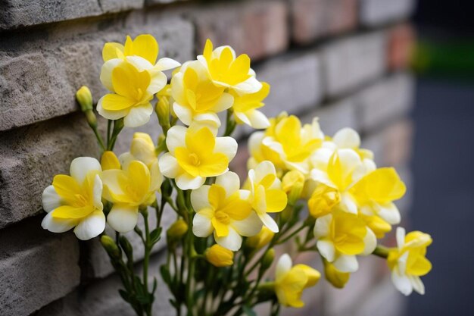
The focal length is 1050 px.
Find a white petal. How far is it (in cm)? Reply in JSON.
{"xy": [57, 223], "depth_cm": 72.1}
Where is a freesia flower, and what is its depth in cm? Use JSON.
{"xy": [76, 200], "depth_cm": 72.5}
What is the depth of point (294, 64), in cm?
110.7
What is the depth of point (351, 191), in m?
0.790
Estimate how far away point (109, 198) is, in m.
0.732
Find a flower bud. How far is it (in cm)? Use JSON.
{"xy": [323, 200], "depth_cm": 77.5}
